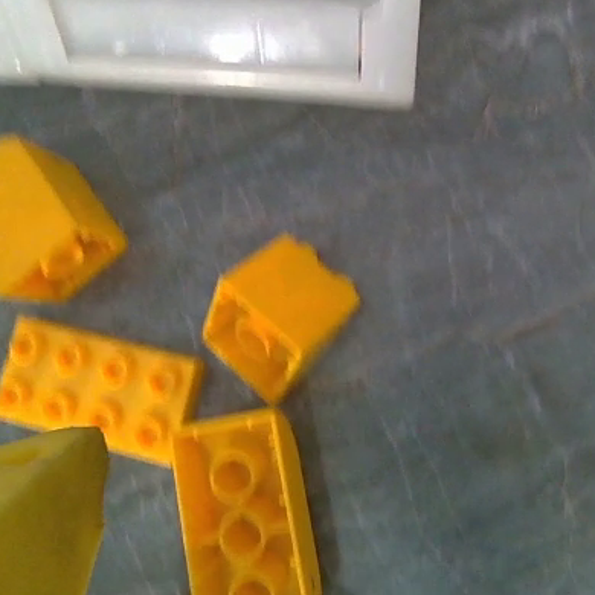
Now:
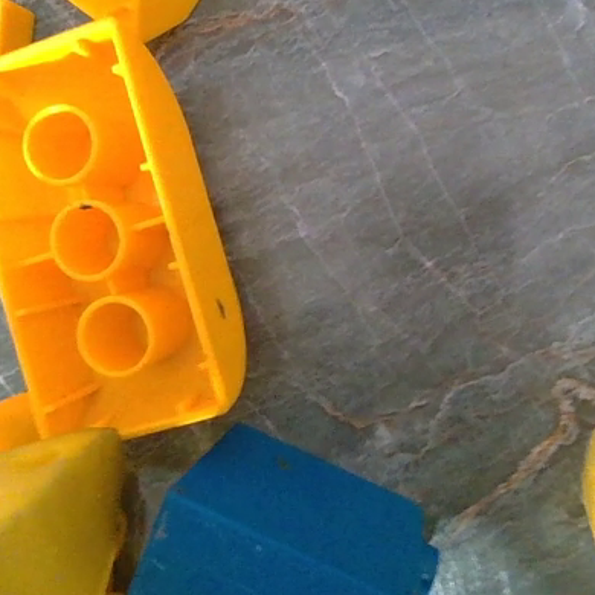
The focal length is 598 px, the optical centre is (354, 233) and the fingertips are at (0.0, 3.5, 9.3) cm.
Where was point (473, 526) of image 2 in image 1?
out of view
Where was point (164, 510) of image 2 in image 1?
out of view
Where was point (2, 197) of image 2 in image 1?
[194, 504]
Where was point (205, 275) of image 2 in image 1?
[306, 561]
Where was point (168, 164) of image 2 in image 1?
[293, 495]
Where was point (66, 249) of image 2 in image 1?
[229, 542]
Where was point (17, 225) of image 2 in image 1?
[201, 521]
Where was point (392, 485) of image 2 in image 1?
out of view
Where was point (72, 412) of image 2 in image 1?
out of view
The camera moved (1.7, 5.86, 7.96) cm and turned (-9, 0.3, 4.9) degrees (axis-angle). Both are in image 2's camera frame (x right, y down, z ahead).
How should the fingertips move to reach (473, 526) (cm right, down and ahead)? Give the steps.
Same point in image 1: out of view, so can't triangulate
Estimated depth ~ 10.7 cm
Right of the camera = (x - centre x) * depth / focal length = (473 - 354) * 10.7 / 598 = 2.1 cm
Down from the camera = (y - centre y) * depth / focal length = (526 - 233) * 10.7 / 598 = 5.2 cm
Offset = (right, down, depth) - fingertips = (2.1, 5.2, 10.7) - (0.0, 3.5, 9.3) = (2.1, 1.7, 1.4) cm
Is that point where the fingertips would close? no
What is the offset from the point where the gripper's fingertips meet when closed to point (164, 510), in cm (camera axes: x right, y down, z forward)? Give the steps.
Same point in image 1: out of view, so can't triangulate
Estimated depth ~ 8.4 cm
Right of the camera = (x - centre x) * depth / focal length = (164 - 354) * 8.4 / 598 = -2.7 cm
Down from the camera = (y - centre y) * depth / focal length = (510 - 233) * 8.4 / 598 = 3.9 cm
Offset = (right, down, depth) - fingertips = (-2.7, 3.9, 8.4) - (0.0, 3.5, 9.3) = (-2.7, 0.4, -0.9) cm
Is that point where the fingertips would close? maybe
